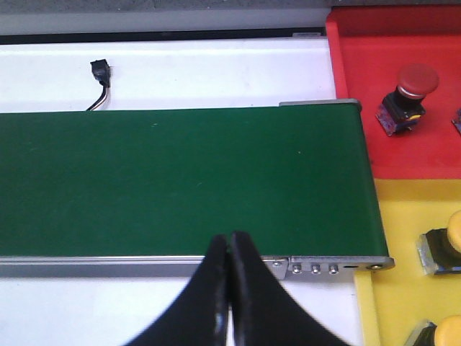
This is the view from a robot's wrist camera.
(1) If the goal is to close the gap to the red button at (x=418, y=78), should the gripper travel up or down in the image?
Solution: up
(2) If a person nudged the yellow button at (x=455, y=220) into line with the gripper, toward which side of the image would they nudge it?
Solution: left
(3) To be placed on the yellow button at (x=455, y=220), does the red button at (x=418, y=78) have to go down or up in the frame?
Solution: down
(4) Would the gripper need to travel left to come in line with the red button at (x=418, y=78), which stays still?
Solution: no
